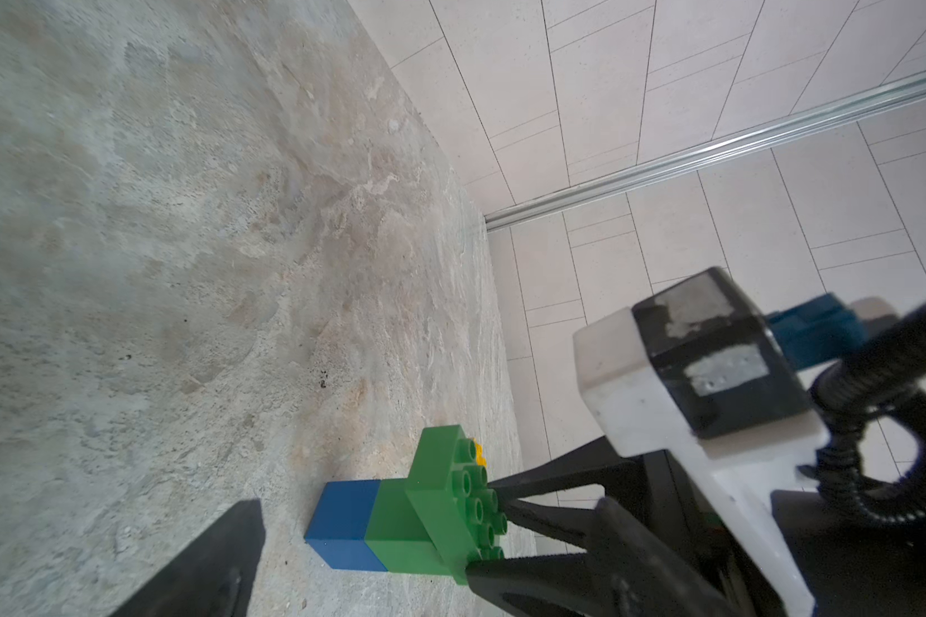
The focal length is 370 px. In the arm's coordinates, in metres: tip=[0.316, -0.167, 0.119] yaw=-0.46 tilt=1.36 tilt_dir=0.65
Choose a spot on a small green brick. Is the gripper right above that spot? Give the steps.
Small green brick: at (452, 499)
Spot straight below the gripper: (156, 528)
Error right in the image ≈ 0.052 m
Error up in the image ≈ 0.009 m
Image right, in the arm's axes = (cos(yaw), sin(yaw)) = (cos(-0.46), sin(-0.46)) = (0.896, -0.444)
Image up, in the arm's axes = (-sin(yaw), cos(yaw)) = (0.444, 0.896)
Move = error right × image right + error up × image up = 0.052 × (0.896, -0.444) + 0.009 × (0.444, 0.896) = (0.051, -0.015) m
New position = tip + move = (0.316, -0.167) + (0.051, -0.015) = (0.367, -0.182) m
Length of the move = √(0.051² + (-0.015)²) = 0.053 m
Lined up (within 0.02 m)? 0.053 ≥ 0.02, so no
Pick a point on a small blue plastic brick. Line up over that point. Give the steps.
Small blue plastic brick: at (345, 506)
Spot straight below the gripper: (156, 528)
Error right in the image ≈ 0.085 m
Error up in the image ≈ 0.014 m
Image right, in the arm's axes = (cos(yaw), sin(yaw)) = (cos(-0.46), sin(-0.46)) = (0.896, -0.444)
Image up, in the arm's axes = (-sin(yaw), cos(yaw)) = (0.444, 0.896)
Move = error right × image right + error up × image up = 0.085 × (0.896, -0.444) + 0.014 × (0.444, 0.896) = (0.082, -0.025) m
New position = tip + move = (0.316, -0.167) + (0.082, -0.025) = (0.398, -0.192) m
Length of the move = √(0.082² + (-0.025)²) = 0.086 m
Already lined up (within 0.02 m)? 0.086 ≥ 0.02, so no
